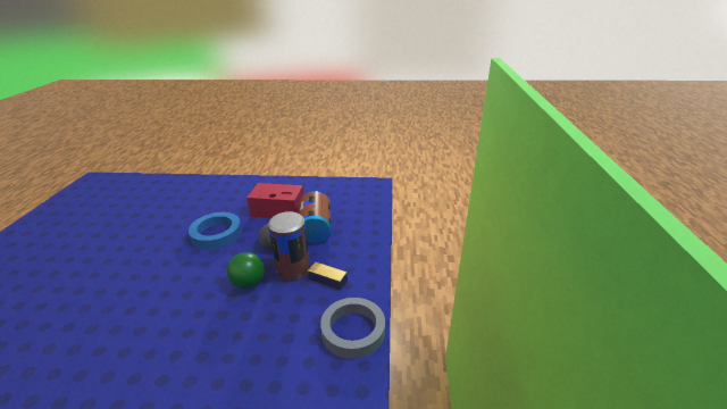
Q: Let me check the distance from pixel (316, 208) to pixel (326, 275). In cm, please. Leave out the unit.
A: 16.7
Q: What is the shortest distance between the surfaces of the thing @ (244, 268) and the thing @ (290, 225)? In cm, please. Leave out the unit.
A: 2.2
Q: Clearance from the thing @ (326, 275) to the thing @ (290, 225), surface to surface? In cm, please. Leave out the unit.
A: 0.9
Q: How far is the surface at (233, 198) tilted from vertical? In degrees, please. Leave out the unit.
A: 90
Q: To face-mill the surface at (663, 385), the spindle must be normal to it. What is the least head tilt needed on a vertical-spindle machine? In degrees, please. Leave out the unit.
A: 90
